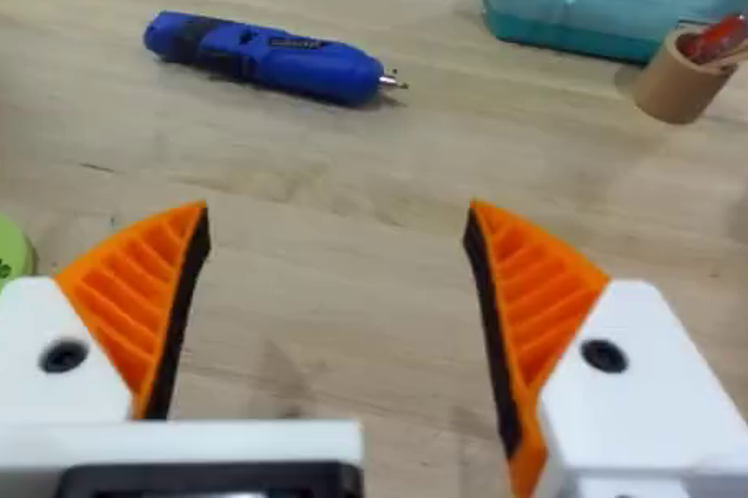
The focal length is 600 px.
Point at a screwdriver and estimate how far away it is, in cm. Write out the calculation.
Pixel: (317, 68)
Opposite edges: (147, 28), (404, 88)
Span in the image = √((404 - 147)² + (88 - 28)²) = 264 px
Actual span ≈ 18.4 cm
Depth = focal length · actual span / span in the image = 600 · 18.4 / 264 = 41.8 cm
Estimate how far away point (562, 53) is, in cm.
46.5
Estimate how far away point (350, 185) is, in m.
0.384
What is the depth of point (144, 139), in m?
0.392
